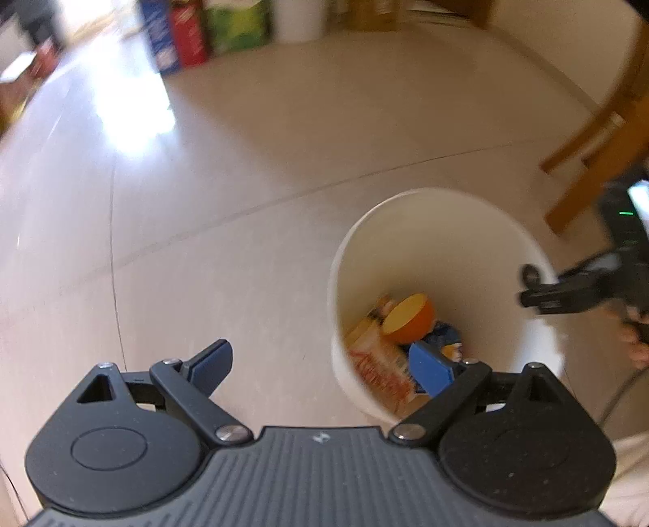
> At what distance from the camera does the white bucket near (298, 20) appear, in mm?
870 millimeters, roughly.
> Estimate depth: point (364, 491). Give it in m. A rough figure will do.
Close to 0.04 meters.
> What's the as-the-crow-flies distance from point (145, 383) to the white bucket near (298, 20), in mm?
It comes to 1276 millimeters.
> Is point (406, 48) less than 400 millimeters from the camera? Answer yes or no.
no
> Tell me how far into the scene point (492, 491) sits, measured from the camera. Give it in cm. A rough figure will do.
4 centimeters or so.
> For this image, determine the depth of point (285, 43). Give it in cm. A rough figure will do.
The camera is 96 centimeters from point (285, 43).
